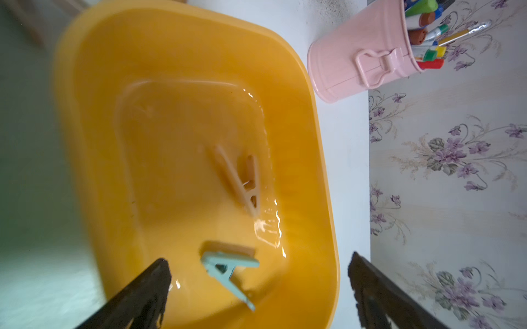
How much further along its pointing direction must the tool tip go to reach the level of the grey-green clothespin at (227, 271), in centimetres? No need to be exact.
5
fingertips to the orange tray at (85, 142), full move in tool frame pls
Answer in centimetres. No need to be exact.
left: 8; up: 6; forward: 1
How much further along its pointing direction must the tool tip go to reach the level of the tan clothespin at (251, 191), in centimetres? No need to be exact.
10
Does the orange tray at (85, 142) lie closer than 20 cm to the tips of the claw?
Yes.
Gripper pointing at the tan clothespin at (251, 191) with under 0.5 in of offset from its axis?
No.
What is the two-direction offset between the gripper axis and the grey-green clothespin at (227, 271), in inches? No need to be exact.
left: 1; down: 3
